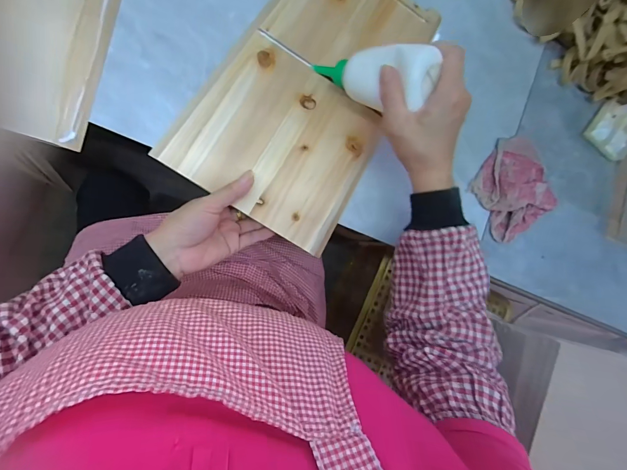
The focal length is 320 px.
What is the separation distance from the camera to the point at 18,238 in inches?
31.82

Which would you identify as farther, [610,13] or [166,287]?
[610,13]

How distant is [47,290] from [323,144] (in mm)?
321

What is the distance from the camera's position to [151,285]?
1.069 feet

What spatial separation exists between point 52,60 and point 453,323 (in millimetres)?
505

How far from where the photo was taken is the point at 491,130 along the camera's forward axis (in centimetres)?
46.5

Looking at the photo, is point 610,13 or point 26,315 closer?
point 26,315

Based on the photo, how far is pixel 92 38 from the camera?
365 millimetres

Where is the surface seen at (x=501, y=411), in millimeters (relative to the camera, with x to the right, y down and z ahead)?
(159, 149, 272)

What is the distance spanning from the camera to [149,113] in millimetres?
385

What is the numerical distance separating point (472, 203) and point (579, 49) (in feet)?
0.86

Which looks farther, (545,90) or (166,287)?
(545,90)

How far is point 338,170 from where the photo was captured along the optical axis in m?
0.40

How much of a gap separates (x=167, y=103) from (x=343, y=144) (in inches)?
8.68

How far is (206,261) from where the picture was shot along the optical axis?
355mm

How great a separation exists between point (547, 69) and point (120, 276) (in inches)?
25.04

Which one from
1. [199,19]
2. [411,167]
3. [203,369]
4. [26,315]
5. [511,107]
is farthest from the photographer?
[511,107]

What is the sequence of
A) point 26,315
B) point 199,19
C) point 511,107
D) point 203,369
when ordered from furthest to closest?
1. point 511,107
2. point 199,19
3. point 26,315
4. point 203,369

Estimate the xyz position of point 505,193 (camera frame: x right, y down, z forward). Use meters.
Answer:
(0.265, -0.058, 0.444)

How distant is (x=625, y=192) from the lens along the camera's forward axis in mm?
499

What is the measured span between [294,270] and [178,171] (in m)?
0.23

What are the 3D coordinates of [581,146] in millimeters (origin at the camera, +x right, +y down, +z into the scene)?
(410, -135, 493)

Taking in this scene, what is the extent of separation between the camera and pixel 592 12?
435 millimetres
